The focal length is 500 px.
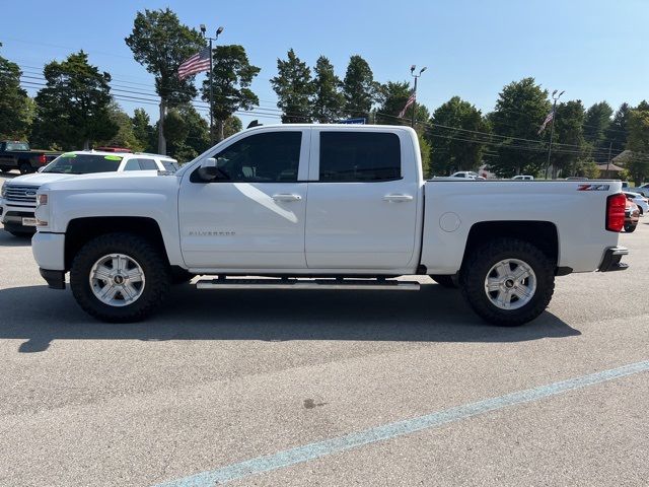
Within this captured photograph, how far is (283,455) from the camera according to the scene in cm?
290

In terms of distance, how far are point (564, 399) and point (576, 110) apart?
7912cm

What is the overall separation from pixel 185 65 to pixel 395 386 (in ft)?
86.4

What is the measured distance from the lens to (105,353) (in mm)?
4445

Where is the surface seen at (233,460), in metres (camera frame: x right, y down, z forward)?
(-0.51, 1.23, 2.83)

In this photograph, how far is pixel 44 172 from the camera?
11.2 m

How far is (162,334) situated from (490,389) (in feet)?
10.2

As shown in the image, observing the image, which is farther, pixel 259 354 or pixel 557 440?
pixel 259 354

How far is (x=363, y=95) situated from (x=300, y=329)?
62.0m

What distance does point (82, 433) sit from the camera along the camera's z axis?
3105mm

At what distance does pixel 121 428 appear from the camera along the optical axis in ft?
10.4

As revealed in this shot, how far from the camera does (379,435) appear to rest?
3123 mm

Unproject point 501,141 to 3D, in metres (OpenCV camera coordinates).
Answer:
(26.34, -15.17, 74.50)

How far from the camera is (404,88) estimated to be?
6222cm

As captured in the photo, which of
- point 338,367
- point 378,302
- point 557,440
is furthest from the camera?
point 378,302

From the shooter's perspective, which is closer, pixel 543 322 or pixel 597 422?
pixel 597 422

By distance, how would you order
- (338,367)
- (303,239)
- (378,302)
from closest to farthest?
(338,367) → (303,239) → (378,302)

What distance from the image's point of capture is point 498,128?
76250 millimetres

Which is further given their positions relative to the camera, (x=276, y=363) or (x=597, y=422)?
(x=276, y=363)

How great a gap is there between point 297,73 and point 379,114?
12122mm

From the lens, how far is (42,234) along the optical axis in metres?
5.25

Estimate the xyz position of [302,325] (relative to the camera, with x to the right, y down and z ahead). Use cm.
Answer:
(-23, 88, 538)

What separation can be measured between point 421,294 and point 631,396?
3.34 m
